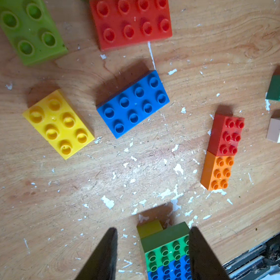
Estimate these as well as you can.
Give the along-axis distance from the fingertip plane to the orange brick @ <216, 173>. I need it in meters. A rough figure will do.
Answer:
0.12
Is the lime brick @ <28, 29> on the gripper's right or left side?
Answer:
left
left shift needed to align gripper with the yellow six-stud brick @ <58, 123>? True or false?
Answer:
true
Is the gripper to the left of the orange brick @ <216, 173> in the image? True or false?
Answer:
true
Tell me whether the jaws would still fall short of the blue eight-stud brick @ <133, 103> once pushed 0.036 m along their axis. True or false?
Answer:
true
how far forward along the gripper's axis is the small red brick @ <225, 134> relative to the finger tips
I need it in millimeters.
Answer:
125
